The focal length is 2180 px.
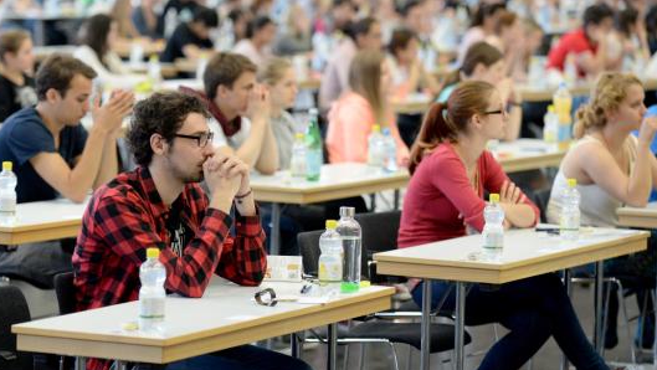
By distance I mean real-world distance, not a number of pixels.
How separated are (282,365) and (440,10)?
2364 cm

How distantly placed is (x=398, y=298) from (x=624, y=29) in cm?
921

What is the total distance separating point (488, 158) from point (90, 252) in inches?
108

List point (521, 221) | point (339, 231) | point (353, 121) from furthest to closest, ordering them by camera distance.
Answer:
point (353, 121) > point (521, 221) > point (339, 231)

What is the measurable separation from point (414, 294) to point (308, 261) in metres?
0.74

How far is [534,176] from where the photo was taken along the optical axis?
12.7 metres

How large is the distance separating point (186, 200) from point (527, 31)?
12.8m

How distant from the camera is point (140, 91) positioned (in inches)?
567

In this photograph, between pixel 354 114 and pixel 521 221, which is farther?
pixel 354 114

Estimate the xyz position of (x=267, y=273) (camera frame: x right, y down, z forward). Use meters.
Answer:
(-0.19, 0.27, 6.69)

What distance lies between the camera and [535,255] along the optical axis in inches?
282

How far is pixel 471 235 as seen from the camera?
26.3 feet

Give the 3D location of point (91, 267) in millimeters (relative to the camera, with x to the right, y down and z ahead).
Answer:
(-664, 231, 6092)

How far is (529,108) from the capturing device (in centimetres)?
1681

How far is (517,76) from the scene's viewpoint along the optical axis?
1756 centimetres

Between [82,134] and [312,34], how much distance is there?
16804 mm

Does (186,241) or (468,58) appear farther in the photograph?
(468,58)

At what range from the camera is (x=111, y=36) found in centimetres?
1569

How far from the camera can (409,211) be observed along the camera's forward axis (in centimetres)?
802

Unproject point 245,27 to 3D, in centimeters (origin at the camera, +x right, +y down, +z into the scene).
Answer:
(-77, -146, 2022)

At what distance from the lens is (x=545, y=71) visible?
1760 centimetres

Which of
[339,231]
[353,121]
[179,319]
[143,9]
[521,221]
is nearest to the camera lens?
[179,319]

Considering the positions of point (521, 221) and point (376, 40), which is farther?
point (376, 40)
